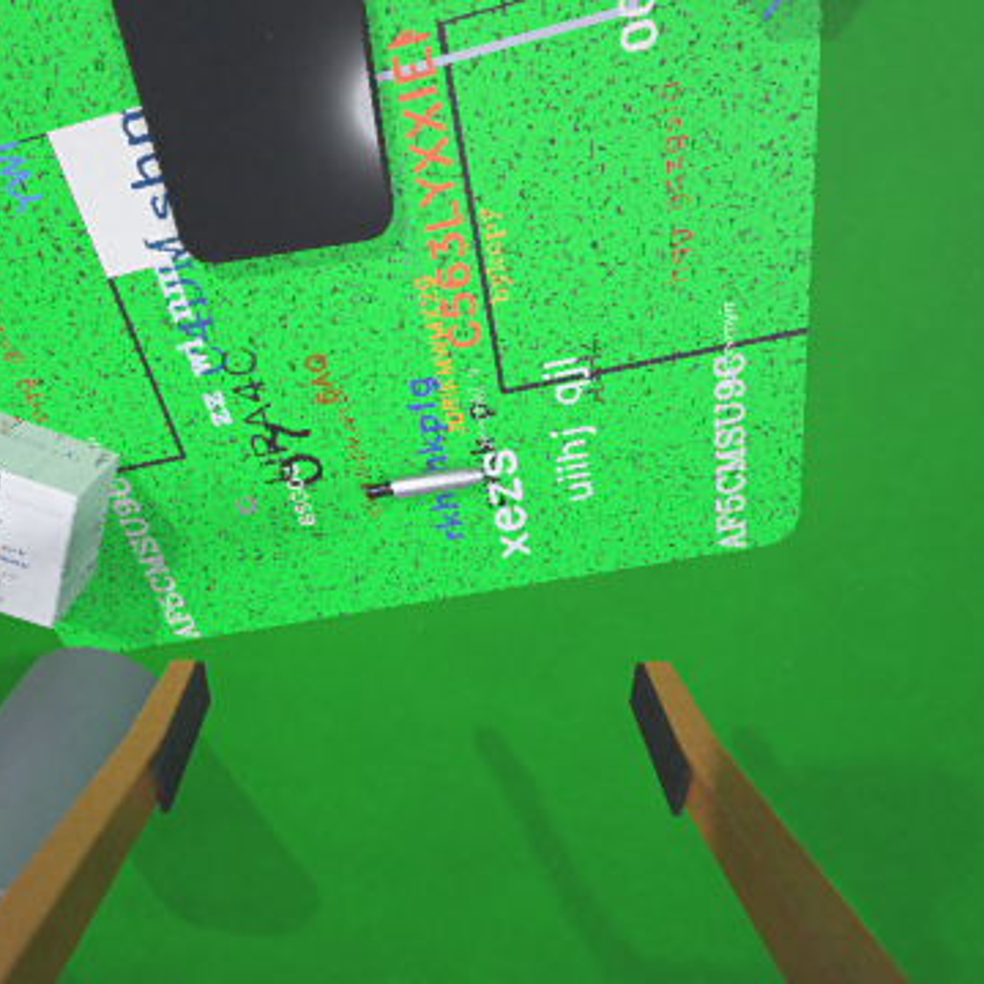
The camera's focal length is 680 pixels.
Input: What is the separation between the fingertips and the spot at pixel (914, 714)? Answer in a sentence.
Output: The distance from the fingertips to the spot at pixel (914, 714) is 0.291 m.
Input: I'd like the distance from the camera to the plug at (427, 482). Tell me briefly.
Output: The plug at (427, 482) sits 0.259 m from the camera.
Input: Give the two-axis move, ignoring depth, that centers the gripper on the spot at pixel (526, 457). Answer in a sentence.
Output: Aiming the tool tip at the spot at pixel (526, 457) without moving forward requires 0.042 m right and 0.004 m up.
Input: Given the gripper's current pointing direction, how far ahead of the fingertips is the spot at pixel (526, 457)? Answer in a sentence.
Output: The remaining forward travel before the fingers are even with the spot at pixel (526, 457) is 0.120 m.
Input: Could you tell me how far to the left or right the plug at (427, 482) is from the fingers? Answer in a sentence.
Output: The TCP must translate sideways to align with the plug at (427, 482), by 0.004 m right.
